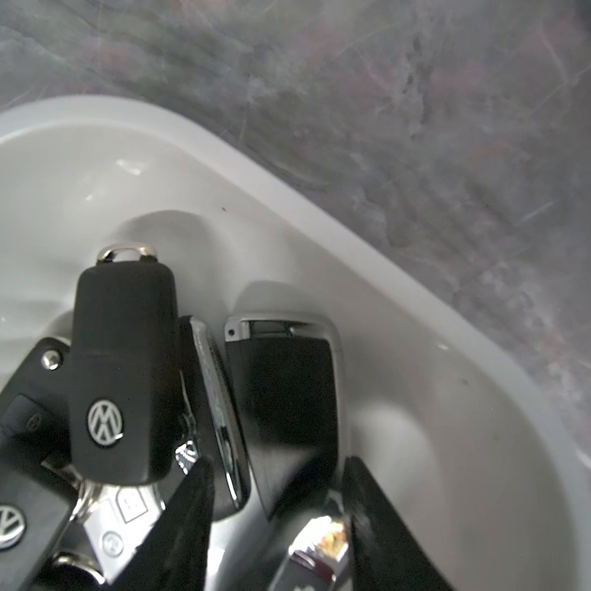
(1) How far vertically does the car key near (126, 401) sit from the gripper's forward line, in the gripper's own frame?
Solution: Should be 1.5 cm up.
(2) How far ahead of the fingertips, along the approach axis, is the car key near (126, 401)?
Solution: 1.2 cm in the pointing direction.
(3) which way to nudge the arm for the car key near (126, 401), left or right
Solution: Left!
